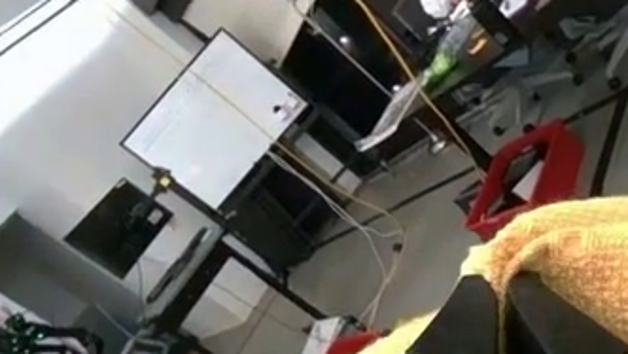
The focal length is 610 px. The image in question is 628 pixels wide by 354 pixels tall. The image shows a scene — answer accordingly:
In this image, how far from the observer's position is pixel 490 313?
0.270 ft

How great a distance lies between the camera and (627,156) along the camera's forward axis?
1.90 meters

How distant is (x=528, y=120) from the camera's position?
2579 mm

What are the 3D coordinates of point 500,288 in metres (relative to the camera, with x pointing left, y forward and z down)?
(-0.030, 0.095, 0.018)

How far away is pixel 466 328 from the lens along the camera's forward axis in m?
0.08

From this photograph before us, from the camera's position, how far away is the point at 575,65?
2.53m

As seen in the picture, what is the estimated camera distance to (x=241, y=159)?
3.17 m

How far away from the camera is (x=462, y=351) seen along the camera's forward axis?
0.233 feet

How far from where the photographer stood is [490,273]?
0.323 feet

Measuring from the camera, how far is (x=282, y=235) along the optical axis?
3403 millimetres
